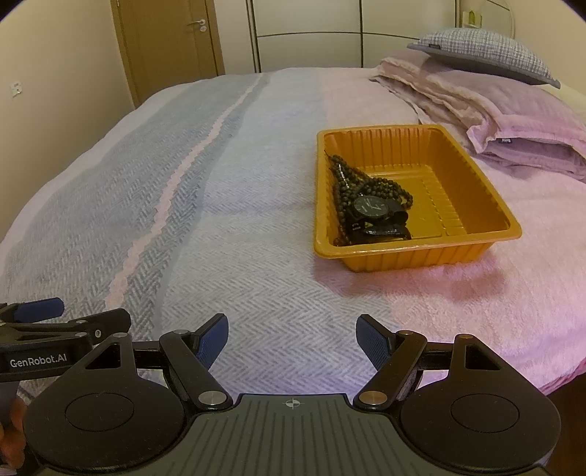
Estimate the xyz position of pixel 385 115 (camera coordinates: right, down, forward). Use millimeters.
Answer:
(235, -346, 601)

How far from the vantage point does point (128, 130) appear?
704 mm

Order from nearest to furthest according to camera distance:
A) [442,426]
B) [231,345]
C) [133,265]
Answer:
[442,426], [231,345], [133,265]

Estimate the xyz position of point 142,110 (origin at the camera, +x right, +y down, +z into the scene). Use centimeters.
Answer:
(-59.8, -56.5, 86.2)

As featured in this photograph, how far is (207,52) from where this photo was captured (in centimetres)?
169.6

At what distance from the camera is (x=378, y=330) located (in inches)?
3.96

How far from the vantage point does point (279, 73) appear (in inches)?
42.14

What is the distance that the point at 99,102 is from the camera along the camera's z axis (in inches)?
58.32

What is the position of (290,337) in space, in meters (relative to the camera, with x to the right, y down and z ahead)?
(-0.001, 0.065, 0.201)

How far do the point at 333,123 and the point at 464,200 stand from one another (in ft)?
1.22

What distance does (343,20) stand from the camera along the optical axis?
5.089 feet

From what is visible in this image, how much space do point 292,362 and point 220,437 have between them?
0.15 m

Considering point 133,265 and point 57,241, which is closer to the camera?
point 133,265

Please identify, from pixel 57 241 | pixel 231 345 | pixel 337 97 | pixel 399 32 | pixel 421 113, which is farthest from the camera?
pixel 399 32

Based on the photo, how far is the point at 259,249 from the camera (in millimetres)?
282

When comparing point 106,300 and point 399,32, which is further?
point 399,32

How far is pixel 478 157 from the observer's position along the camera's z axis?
16.07 inches

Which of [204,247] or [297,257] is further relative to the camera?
[204,247]

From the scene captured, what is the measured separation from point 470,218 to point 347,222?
0.16m

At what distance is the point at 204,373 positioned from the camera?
0.07 m

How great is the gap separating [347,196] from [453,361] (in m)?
0.26

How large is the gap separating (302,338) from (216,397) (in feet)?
0.49

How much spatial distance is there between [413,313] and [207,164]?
0.39m
